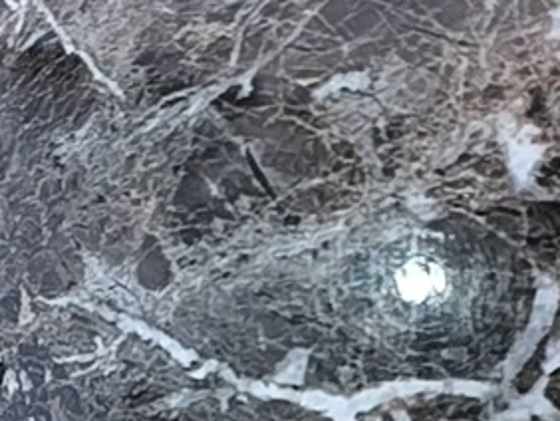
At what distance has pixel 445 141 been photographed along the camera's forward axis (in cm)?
13.7

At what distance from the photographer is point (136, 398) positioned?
20.1 cm

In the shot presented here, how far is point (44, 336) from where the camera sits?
0.24 metres

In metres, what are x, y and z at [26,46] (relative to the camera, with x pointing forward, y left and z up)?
(0.262, 0.102, 0.070)

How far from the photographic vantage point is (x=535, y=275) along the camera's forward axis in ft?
0.40

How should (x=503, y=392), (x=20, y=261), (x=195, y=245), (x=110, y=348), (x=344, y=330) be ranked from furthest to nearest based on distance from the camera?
1. (x=20, y=261)
2. (x=110, y=348)
3. (x=195, y=245)
4. (x=344, y=330)
5. (x=503, y=392)

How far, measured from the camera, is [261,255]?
169mm

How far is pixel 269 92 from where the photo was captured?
170mm

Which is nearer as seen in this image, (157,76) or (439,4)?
(439,4)

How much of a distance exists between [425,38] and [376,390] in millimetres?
77

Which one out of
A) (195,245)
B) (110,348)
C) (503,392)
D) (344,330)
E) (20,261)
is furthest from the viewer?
(20,261)

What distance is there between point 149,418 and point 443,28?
138 mm

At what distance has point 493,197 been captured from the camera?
12.9 centimetres

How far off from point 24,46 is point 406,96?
0.18 m

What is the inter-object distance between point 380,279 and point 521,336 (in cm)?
3.5

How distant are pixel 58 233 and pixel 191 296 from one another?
76 mm

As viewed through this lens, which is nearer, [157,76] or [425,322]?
[425,322]

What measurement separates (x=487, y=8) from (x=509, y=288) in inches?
2.23

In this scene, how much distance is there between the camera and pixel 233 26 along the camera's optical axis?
7.10 inches

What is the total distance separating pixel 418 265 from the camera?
0.14 m

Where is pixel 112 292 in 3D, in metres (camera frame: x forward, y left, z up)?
(0.211, 0.054, -0.026)

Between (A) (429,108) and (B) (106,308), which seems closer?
(A) (429,108)

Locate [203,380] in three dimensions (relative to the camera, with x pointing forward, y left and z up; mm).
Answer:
(181, 21, -46)
